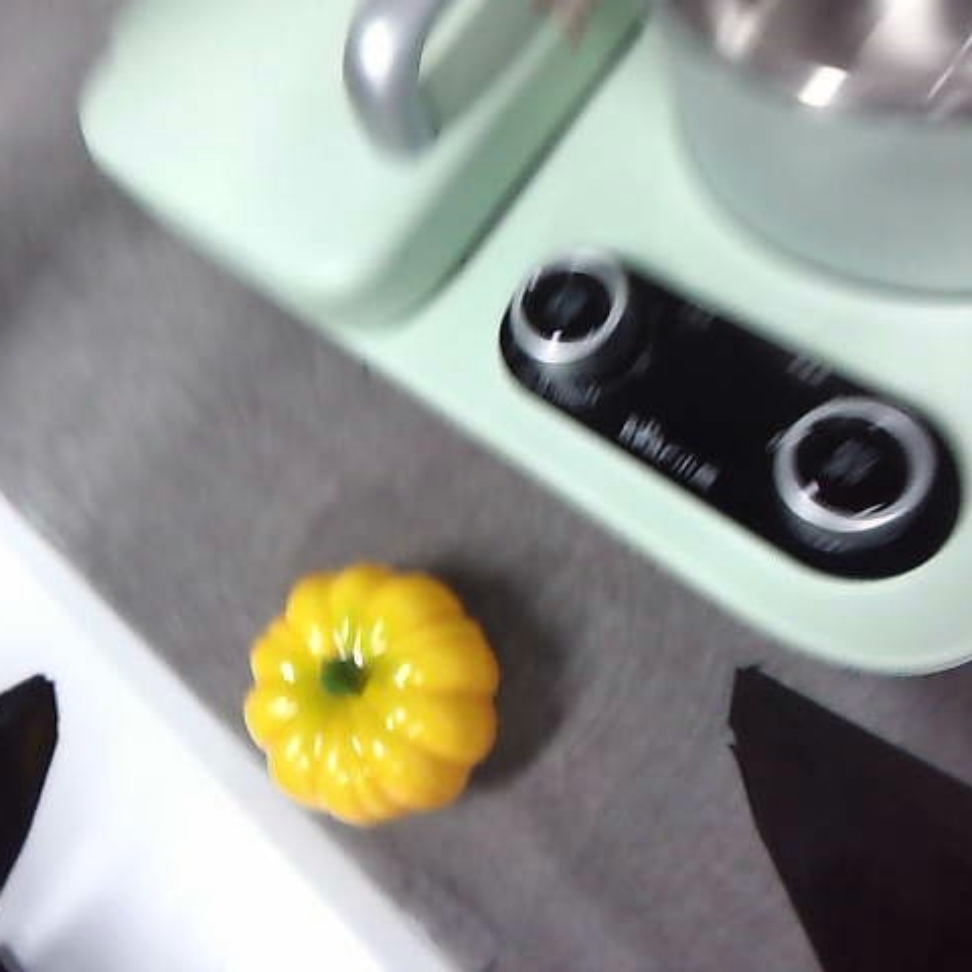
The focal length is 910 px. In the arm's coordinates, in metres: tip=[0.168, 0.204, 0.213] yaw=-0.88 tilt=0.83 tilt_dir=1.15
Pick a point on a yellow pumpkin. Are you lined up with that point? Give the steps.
Yellow pumpkin: pixel (369, 703)
Going straight down, the gripper lands at: (658, 771)
Offset right in the image: about -0.075 m
Offset up in the image: about 0.018 m
Image right, in the arm's axes = (cos(yaw), sin(yaw)) = (cos(-0.88), sin(-0.88)) = (0.637, -0.771)
Image up, in the arm's axes = (-sin(yaw), cos(yaw)) = (0.771, 0.637)
Move = offset right * image right + offset up * image up = -0.075 * (0.637, -0.771) + 0.018 * (0.771, 0.637) = (-0.034, 0.069) m
Target = tip + move = (0.168, 0.204) + (-0.034, 0.069) = (0.134, 0.273) m
Distance to move = sqrt((-0.034)^2 + 0.069^2) = 0.077 m
Lined up (within 0.02 m)? 0.077 >= 0.02, so no
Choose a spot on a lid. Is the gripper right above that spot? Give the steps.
Lid: pixel (221, 116)
Going straight down, the gripper lands at: (658, 771)
Offset right in the image: about -0.108 m
Offset up in the image: about 0.208 m
Image right, in the arm's axes = (cos(yaw), sin(yaw)) = (cos(-0.88), sin(-0.88)) = (0.637, -0.771)
Image up, in the arm's axes = (-sin(yaw), cos(yaw)) = (0.771, 0.637)
Move = offset right * image right + offset up * image up = -0.108 * (0.637, -0.771) + 0.208 * (0.771, 0.637) = (0.092, 0.216) m
Target = tip + move = (0.168, 0.204) + (0.092, 0.216) = (0.260, 0.420) m
Distance to move = sqrt(0.092^2 + 0.216^2) = 0.235 m
Lined up (within 0.02 m)? 0.235 >= 0.02, so no
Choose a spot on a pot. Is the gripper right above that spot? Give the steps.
Pot: pixel (855, 126)
Going straight down, the gripper lands at: (658, 771)
Offset right in the image: about 0.072 m
Offset up in the image: about 0.117 m
Image right, in the arm's axes = (cos(yaw), sin(yaw)) = (cos(-0.88), sin(-0.88)) = (0.637, -0.771)
Image up, in the arm's axes = (-sin(yaw), cos(yaw)) = (0.771, 0.637)
Move = offset right * image right + offset up * image up = 0.072 * (0.637, -0.771) + 0.117 * (0.771, 0.637) = (0.136, 0.019) m
Target = tip + move = (0.168, 0.204) + (0.136, 0.019) = (0.304, 0.223) m
Distance to move = sqrt(0.136^2 + 0.019^2) = 0.137 m
Lined up (within 0.02 m)? 0.137 >= 0.02, so no
